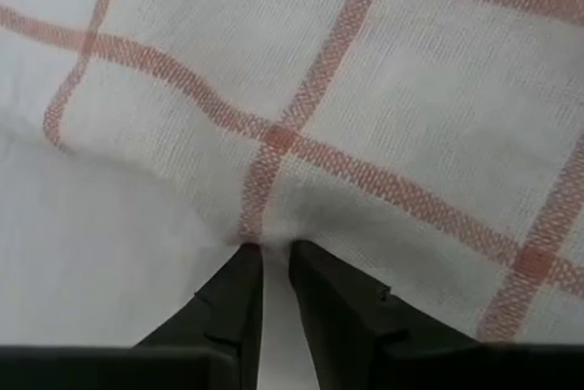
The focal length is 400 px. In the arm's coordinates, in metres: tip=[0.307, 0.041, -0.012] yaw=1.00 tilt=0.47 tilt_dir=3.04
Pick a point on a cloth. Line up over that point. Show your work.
Cloth: pixel (376, 111)
Going straight down, the gripper lands at: (277, 267)
Error right in the picture: about 0.027 m
Error up in the picture: about 0.040 m
Picture right, in the arm's axes = (cos(yaw), sin(yaw)) = (cos(1.00), sin(1.00)) = (0.540, 0.841)
Picture up, in the arm's axes = (-sin(yaw), cos(yaw)) = (-0.841, 0.540)
Move = error right * picture right + error up * picture up = 0.027 * (0.540, 0.841) + 0.040 * (-0.841, 0.540) = (-0.019, 0.044) m
New position = tip + move = (0.307, 0.041) + (-0.019, 0.044) = (0.288, 0.085) m
Length of the move = sqrt((-0.019)^2 + 0.044^2) = 0.048 m
Already lined up (within 0.02 m)? 0.048 >= 0.02, so no
